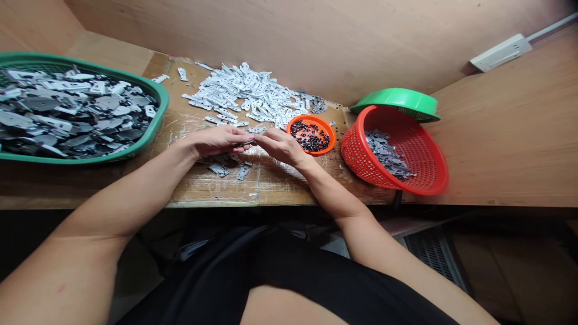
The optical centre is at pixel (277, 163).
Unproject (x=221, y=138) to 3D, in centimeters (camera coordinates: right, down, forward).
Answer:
(-11.3, -6.8, 29.2)

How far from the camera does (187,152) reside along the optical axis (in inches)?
11.04

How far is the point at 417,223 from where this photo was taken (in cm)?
59.9

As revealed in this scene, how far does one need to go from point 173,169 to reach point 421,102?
74.2 centimetres

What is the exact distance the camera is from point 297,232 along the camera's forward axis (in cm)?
53.2

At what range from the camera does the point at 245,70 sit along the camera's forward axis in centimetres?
45.4

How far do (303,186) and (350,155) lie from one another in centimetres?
20.5

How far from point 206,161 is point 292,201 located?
0.27 m

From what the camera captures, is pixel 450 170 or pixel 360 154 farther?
pixel 450 170

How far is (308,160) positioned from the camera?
14.29 inches

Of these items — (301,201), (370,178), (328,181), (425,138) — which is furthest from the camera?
(425,138)

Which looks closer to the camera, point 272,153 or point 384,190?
point 272,153

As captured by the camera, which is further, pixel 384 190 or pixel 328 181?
pixel 384 190

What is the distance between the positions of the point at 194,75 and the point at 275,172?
46.0 centimetres

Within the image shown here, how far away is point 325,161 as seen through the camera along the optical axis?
50.6cm

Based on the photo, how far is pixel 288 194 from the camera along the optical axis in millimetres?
409

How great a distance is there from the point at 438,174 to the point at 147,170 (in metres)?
0.85

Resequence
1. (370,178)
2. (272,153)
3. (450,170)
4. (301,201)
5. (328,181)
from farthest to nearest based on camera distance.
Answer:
(450,170)
(370,178)
(301,201)
(328,181)
(272,153)

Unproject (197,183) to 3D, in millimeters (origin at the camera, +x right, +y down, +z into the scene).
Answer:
(-190, 61, 344)

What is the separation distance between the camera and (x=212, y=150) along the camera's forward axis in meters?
0.31

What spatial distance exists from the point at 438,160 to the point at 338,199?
51.3cm

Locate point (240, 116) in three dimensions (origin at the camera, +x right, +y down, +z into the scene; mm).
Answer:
(-115, -195, 447)

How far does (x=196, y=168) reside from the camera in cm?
35.2
